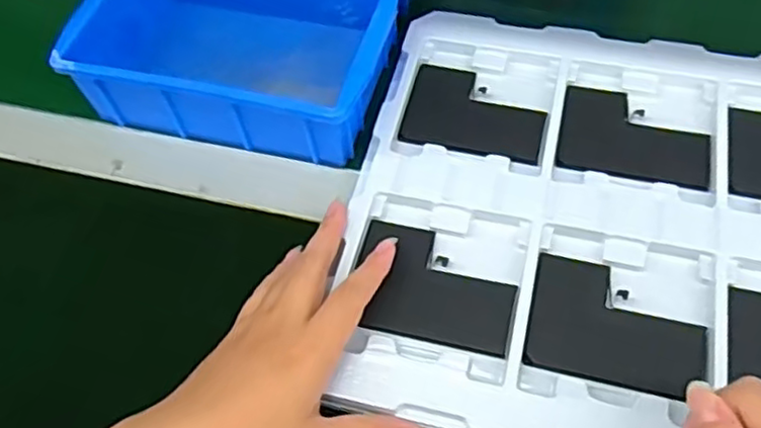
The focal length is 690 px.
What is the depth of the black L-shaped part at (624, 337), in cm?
37.0
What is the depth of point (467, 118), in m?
0.451
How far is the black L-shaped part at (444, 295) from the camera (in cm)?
39.1
